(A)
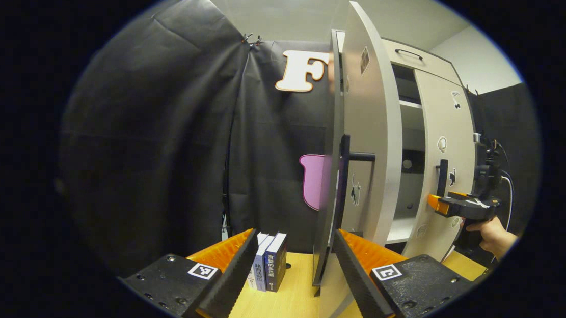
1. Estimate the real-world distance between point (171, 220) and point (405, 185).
around 94.1 centimetres
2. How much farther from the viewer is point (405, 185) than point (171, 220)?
around 12.4 centimetres
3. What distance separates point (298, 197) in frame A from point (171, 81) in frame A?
around 71.6 centimetres
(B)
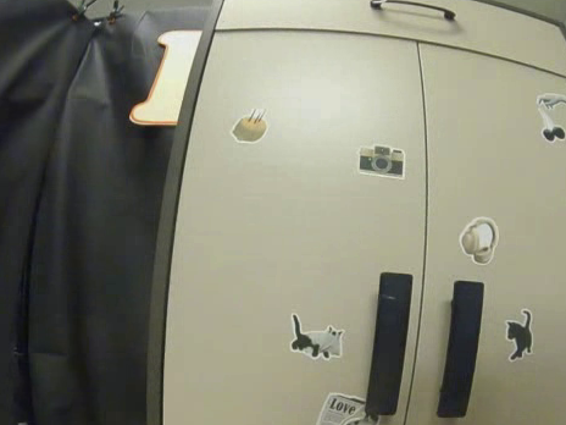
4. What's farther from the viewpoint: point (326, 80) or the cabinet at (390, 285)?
point (326, 80)
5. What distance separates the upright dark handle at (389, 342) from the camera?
around 32.1 centimetres
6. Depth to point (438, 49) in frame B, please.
around 42.2 centimetres
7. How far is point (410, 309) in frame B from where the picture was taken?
around 34.0 centimetres
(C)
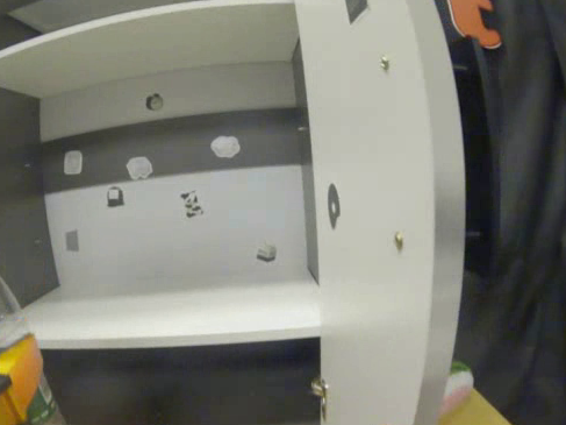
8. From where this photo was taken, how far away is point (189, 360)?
around 66.6 centimetres
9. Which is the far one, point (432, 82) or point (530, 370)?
point (530, 370)
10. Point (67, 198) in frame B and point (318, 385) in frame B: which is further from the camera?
point (67, 198) in frame B
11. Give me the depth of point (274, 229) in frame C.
around 65.4 centimetres
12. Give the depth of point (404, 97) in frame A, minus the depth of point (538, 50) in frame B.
13.0 centimetres
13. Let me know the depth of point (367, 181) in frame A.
around 16.0 centimetres
